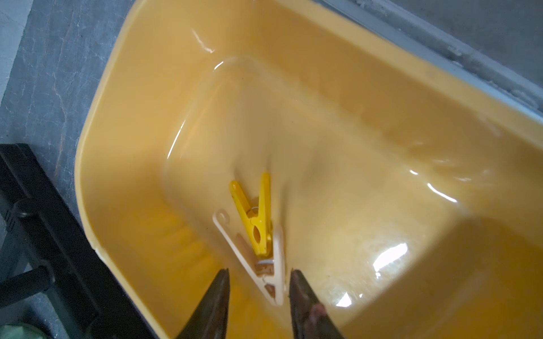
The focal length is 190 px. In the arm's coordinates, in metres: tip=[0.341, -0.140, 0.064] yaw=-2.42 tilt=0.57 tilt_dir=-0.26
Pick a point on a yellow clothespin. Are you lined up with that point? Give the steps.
Yellow clothespin: at (257, 219)
Where the gripper would land: (284, 244)
Gap right in the image ≈ -0.019 m
Gap up in the image ≈ 0.017 m
Image right, in the arm's axes = (cos(yaw), sin(yaw)) = (cos(-2.42), sin(-2.42)) = (-0.751, -0.661)
Image up, in the arm's axes = (-sin(yaw), cos(yaw)) = (0.661, -0.751)
Move = gap right · image right + gap up · image up = -0.019 · (-0.751, -0.661) + 0.017 · (0.661, -0.751) = (0.026, 0.000) m
New position = tip + move = (0.341, -0.140) + (0.026, 0.000) = (0.367, -0.140) m
Distance to move = √(0.026² + 0.000²) = 0.026 m
Lined up (within 0.02 m)? 0.026 ≥ 0.02, so no
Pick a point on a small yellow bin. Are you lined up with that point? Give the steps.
Small yellow bin: at (242, 88)
Where the gripper would land: (284, 244)
Gap right in the image ≈ -0.034 m
Gap up in the image ≈ 0.110 m
Image right, in the arm's axes = (cos(yaw), sin(yaw)) = (cos(-2.42), sin(-2.42)) = (-0.751, -0.661)
Image up, in the arm's axes = (-sin(yaw), cos(yaw)) = (0.661, -0.751)
Move = gap right · image right + gap up · image up = -0.034 · (-0.751, -0.661) + 0.110 · (0.661, -0.751) = (0.098, -0.060) m
New position = tip + move = (0.341, -0.140) + (0.098, -0.060) = (0.439, -0.200) m
Distance to move = √(0.098² + (-0.060)²) = 0.115 m
Lined up (within 0.02 m)? 0.115 ≥ 0.02, so no
